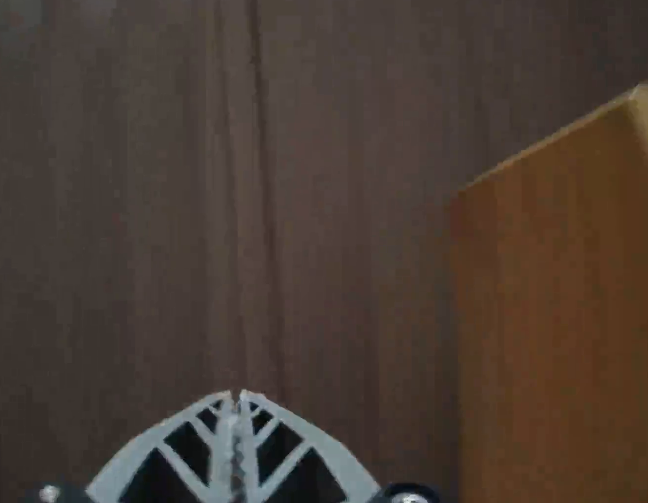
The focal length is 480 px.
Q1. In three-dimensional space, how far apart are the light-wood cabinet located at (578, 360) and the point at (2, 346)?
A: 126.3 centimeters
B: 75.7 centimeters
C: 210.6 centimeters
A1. A

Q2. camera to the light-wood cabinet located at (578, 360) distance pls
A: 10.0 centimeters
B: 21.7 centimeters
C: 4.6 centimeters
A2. B

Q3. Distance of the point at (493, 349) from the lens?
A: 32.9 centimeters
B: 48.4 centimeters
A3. A

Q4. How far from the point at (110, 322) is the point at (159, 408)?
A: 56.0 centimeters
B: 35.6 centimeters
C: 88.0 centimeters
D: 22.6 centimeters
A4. D

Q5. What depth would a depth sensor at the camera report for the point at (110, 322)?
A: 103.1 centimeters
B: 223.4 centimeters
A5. A

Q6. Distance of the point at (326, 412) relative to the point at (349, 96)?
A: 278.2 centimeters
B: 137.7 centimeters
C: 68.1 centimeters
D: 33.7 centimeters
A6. C

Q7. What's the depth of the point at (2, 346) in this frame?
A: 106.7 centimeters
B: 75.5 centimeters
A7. A

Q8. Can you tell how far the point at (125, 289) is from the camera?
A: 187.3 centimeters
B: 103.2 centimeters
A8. B

